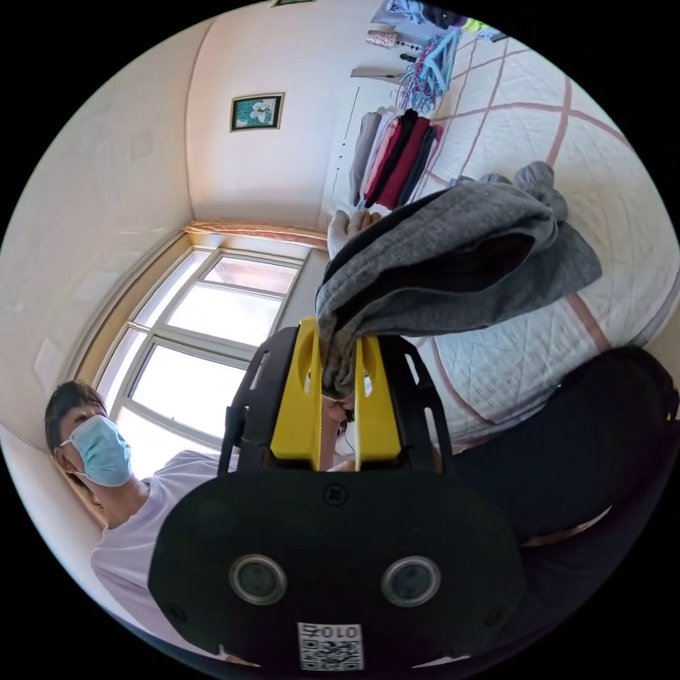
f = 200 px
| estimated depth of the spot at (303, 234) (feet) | 6.8 |
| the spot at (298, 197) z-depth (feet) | 6.2 |
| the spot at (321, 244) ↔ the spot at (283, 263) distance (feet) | 1.8 |
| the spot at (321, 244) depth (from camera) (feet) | 6.9 |
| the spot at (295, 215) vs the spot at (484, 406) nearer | spot at (484, 406) |
